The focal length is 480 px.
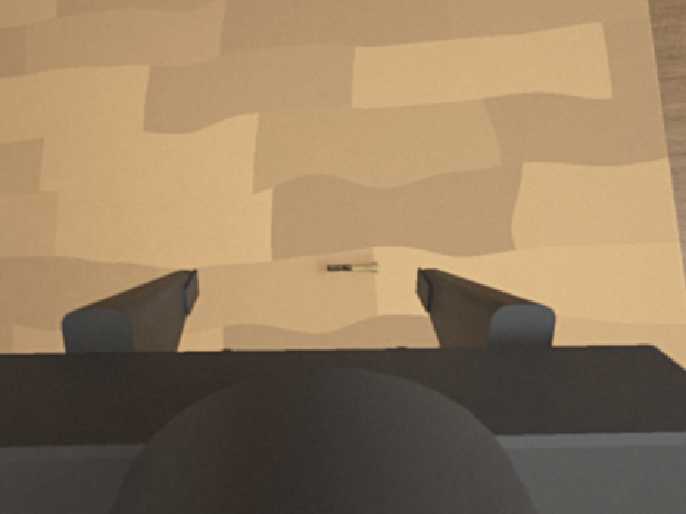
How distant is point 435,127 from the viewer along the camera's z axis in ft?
1.176

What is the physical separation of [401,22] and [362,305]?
0.727 feet

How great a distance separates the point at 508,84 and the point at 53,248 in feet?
1.253

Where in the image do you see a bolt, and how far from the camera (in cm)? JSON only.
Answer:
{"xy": [355, 267], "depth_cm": 35.0}

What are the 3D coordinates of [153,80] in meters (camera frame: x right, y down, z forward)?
(-0.158, -0.148, 0.383)

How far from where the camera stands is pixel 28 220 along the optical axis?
38.6 centimetres

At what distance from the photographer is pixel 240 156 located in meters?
0.372

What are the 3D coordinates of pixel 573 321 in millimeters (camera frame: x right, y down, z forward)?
(158, 43, 341)

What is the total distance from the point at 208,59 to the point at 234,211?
0.130m

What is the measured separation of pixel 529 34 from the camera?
1.167ft

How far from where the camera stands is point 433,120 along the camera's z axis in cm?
35.9

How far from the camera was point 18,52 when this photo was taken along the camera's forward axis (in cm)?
39.8

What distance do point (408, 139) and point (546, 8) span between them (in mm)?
144

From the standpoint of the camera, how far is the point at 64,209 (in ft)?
1.258

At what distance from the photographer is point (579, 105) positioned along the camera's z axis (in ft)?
1.146
